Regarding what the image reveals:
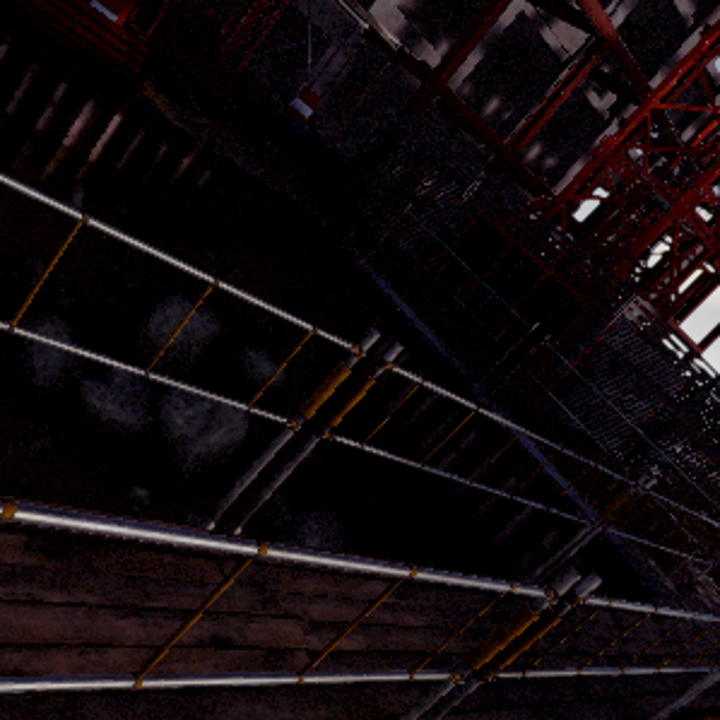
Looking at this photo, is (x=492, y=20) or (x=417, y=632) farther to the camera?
(x=492, y=20)

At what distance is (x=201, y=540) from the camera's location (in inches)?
60.6

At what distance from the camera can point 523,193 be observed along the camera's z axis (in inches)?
1230

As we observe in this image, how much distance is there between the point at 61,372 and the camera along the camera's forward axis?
11030mm

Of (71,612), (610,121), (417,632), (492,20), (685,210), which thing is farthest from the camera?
(610,121)

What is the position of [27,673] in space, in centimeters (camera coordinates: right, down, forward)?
(-115, 109, 250)

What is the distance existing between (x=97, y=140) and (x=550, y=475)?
8919 mm

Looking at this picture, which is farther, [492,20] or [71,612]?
[492,20]

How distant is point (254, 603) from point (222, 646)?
0.45m

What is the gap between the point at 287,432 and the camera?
153 inches

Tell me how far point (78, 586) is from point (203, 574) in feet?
2.70

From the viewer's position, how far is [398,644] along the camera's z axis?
448 cm

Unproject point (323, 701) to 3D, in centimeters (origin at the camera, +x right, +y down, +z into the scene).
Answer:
(-18, 161, 351)

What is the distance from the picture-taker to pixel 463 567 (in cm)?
1165

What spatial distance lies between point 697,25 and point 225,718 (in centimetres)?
3271

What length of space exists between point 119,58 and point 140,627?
11094mm

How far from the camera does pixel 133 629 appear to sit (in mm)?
3007

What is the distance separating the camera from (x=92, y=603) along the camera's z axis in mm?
2979

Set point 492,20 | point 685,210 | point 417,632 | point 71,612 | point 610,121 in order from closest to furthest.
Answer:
point 71,612, point 417,632, point 685,210, point 492,20, point 610,121

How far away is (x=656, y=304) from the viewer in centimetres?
1875

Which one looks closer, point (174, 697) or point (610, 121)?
point (174, 697)

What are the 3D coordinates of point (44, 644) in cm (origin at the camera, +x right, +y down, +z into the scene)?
(-115, 104, 264)

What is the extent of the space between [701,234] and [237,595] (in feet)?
54.5
